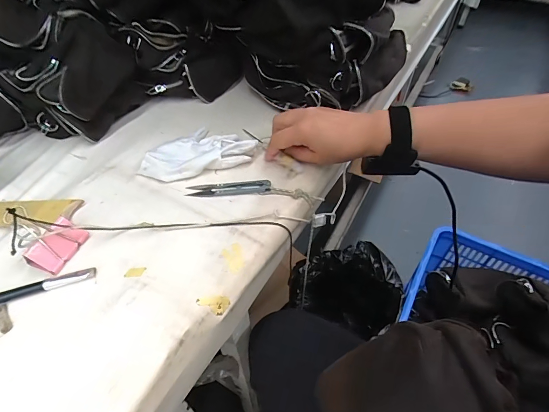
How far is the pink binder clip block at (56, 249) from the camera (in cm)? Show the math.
Edge pixels: (69, 221), (31, 266)
Real span ≈ 5.9 cm
Span in pixels = √((69 - 31)² + (266 - 221)²) = 59 px
Focal length ≈ 330 px
Depth = focal length × real span / span in pixels = 330 × 5.9 / 59 = 33.0 cm
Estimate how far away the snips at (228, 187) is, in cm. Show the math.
Edge pixels: (186, 194), (271, 186)
Real span ≈ 10.4 cm
Span in pixels = √((271 - 186)² + (194 - 186)²) = 85 px
Depth = focal length × real span / span in pixels = 330 × 10.4 / 85 = 40.4 cm
